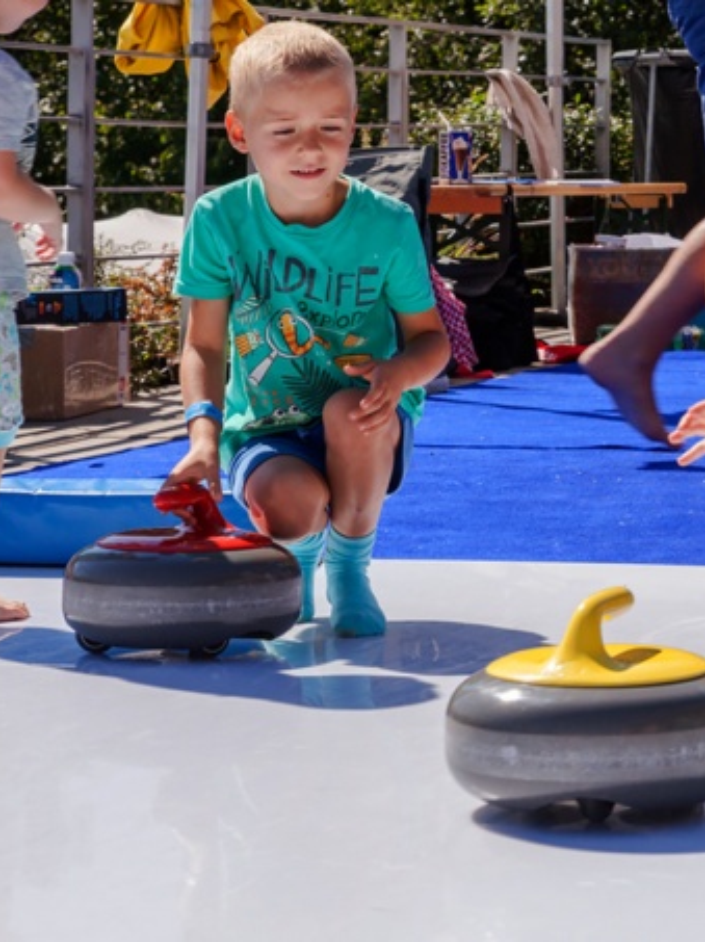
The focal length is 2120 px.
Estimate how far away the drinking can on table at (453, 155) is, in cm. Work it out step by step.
Endpoints: (456, 128), (454, 182)
Physical size ≈ 23.6 cm
Size in pixels = sqrt((456 - 454)^2 + (182 - 128)^2) = 54 px
Depth = focal length * physical size / size in pixels = 2120 * 23.6 / 54 = 926.5 cm
